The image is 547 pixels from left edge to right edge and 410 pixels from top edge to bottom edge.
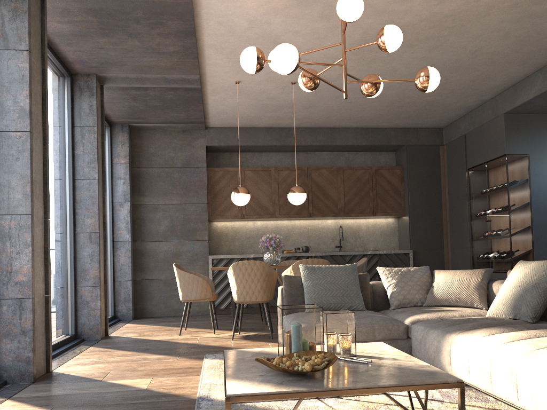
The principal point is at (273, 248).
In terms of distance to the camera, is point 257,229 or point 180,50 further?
point 257,229

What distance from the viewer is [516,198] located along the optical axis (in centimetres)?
644

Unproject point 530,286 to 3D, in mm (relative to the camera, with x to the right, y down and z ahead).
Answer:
(1659, 250, 3043)

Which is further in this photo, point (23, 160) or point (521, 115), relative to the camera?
point (521, 115)

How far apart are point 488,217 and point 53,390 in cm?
665

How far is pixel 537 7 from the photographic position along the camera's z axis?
14.1ft

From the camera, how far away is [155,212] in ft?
24.8

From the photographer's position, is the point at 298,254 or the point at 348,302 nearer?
the point at 348,302

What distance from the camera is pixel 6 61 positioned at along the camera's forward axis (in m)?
3.41

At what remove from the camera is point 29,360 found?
132 inches

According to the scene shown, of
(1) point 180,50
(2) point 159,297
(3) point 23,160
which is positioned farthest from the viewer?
(2) point 159,297

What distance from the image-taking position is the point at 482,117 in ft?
22.9

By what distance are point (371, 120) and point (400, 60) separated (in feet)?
7.41

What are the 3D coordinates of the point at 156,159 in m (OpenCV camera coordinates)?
(-1.89, -1.42, 7.60)

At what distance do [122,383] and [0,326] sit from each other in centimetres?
96

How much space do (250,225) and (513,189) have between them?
13.5 ft

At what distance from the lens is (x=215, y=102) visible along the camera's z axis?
6.54 metres

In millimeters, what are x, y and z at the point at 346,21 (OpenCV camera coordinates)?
(510, -1588, 3297)

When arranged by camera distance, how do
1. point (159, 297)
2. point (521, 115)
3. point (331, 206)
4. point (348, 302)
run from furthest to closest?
point (331, 206), point (159, 297), point (521, 115), point (348, 302)

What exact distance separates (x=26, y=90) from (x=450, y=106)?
5802mm

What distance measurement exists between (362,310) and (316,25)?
2728 millimetres

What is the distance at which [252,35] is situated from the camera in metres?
4.66

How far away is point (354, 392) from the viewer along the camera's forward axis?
70.5 inches
